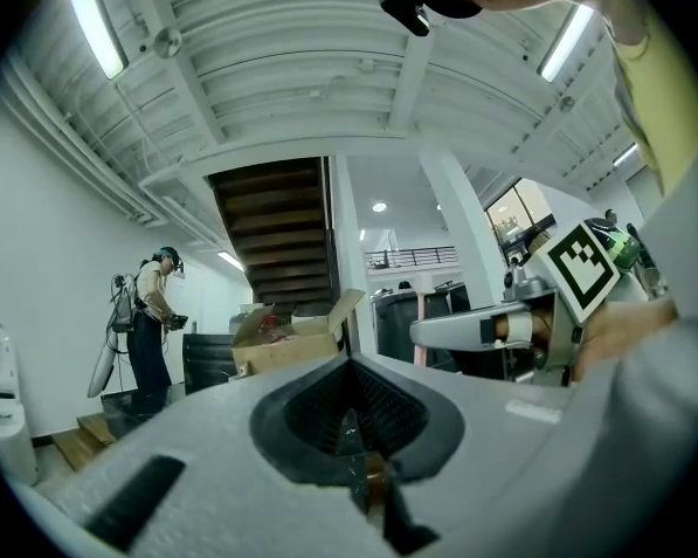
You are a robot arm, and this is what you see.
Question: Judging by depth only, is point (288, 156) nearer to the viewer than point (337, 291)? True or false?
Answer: True.

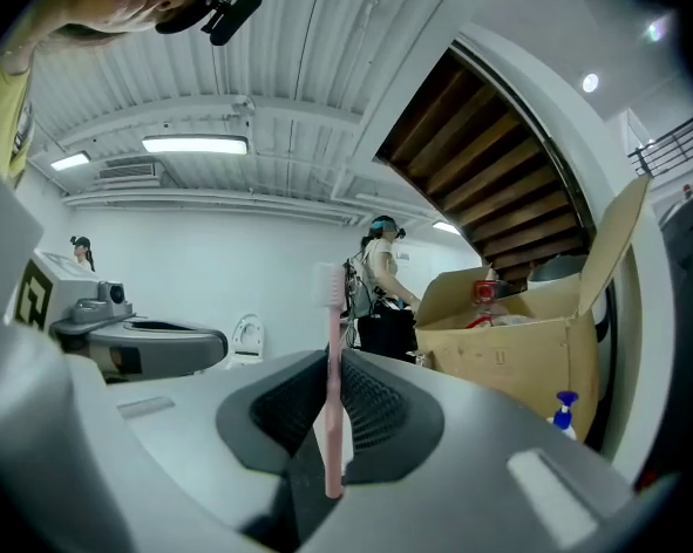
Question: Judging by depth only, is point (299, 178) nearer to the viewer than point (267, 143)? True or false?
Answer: False.

